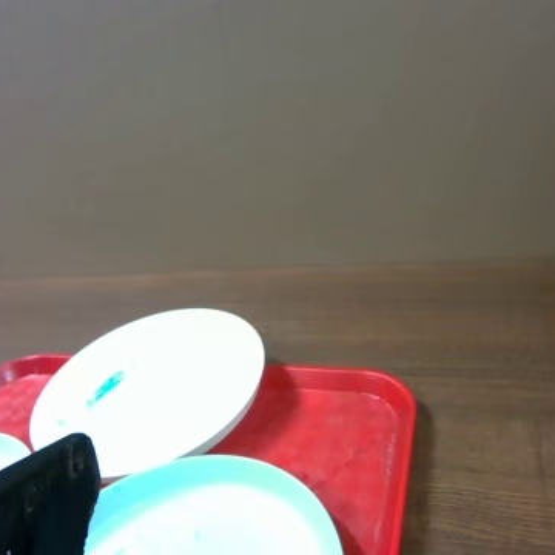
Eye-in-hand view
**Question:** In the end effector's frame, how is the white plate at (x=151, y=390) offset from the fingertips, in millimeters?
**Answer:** 160 mm to the left, 194 mm down, 273 mm forward

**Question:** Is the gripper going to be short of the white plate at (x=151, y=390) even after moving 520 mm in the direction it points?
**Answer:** no

